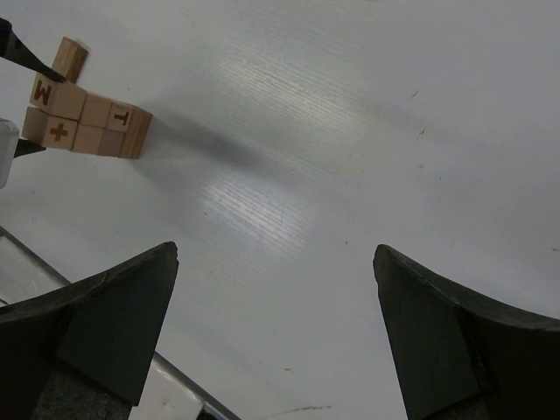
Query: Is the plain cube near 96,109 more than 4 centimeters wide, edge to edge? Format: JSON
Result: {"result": false}
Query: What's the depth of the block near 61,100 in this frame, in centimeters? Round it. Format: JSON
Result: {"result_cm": 31}
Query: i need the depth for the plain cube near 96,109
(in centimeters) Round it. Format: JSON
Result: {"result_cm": 34}
